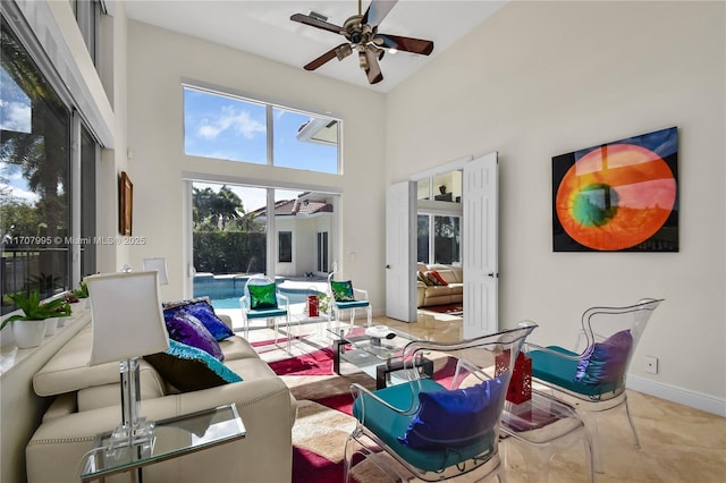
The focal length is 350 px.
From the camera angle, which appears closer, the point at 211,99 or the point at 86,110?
the point at 86,110

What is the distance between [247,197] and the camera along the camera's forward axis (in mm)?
5195

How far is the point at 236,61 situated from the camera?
4988 mm

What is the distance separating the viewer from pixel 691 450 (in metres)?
2.11

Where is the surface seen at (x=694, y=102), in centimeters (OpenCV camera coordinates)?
(255, -107, 267)

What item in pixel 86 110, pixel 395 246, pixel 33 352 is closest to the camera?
pixel 33 352

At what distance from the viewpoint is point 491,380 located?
52.8 inches

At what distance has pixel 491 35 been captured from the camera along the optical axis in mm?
4340

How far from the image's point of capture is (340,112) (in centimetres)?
588

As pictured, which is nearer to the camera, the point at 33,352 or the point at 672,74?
the point at 33,352

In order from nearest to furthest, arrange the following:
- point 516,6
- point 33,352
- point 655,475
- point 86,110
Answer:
1. point 33,352
2. point 655,475
3. point 86,110
4. point 516,6

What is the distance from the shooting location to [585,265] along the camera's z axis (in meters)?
3.34

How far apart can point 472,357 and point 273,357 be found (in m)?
2.97

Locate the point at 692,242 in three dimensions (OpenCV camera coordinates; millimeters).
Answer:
(2517, 4, 2654)

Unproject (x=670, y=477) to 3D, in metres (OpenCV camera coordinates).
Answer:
(1.65, 1.27, 1.86)

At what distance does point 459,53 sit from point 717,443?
15.6 ft

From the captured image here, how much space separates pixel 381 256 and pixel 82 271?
4.34 meters

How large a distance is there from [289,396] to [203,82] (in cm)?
466

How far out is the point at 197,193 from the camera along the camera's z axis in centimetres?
484

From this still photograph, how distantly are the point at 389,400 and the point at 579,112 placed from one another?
10.9 feet

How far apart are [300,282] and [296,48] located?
138 inches

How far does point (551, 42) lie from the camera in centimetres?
365

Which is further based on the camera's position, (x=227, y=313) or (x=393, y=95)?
(x=393, y=95)
